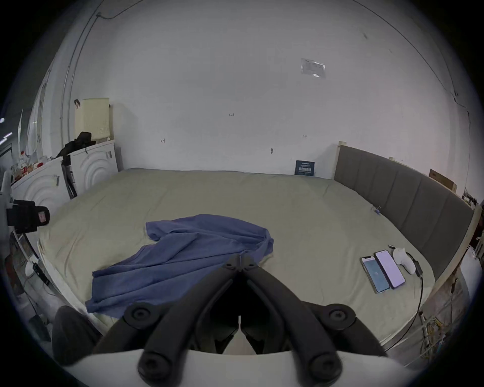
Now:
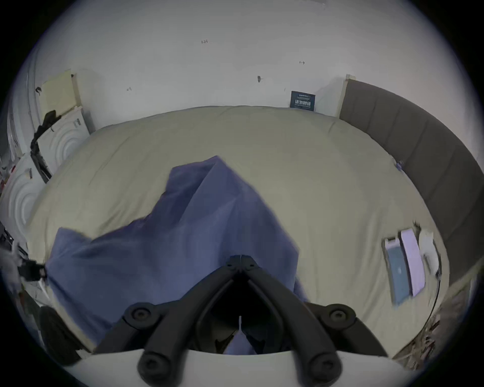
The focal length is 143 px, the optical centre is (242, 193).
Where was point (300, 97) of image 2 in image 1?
[303, 164]
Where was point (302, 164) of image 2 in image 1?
[305, 214]
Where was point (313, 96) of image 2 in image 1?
[313, 163]
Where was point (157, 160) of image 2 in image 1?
[218, 209]
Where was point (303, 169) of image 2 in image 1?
[306, 217]
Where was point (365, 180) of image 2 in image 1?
[345, 220]
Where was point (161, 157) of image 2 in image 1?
[219, 207]
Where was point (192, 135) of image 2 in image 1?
[235, 195]
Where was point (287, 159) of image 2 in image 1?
[296, 212]
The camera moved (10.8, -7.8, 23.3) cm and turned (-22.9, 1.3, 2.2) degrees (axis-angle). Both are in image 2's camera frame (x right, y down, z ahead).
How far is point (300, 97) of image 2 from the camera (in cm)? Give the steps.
In image 1: (303, 164)
Lens distortion: too large to triangulate
Depth ~ 73.5 cm
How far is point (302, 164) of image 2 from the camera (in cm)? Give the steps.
In image 1: (305, 214)
Lens distortion: too large to triangulate
Depth ~ 33.1 cm
